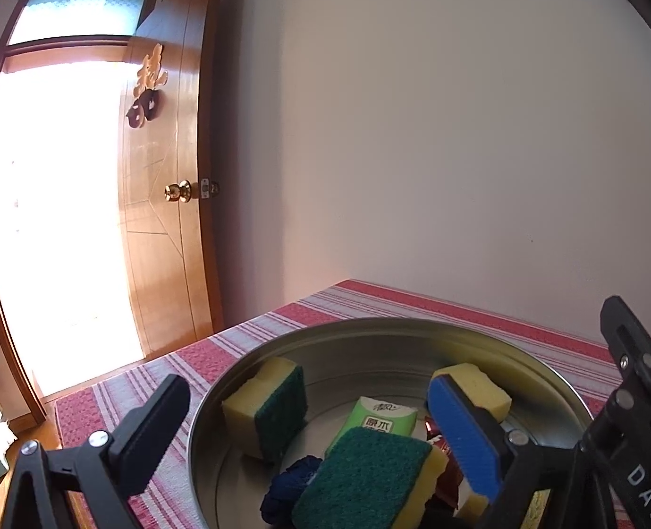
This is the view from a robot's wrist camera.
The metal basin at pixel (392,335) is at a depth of 257mm.
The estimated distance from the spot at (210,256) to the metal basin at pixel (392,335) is 644mm.
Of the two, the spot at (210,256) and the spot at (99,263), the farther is the spot at (99,263).
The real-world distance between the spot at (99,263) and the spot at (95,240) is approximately 183mm.
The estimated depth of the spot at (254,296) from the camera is 858mm.
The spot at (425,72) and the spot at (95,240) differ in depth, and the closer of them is the spot at (425,72).
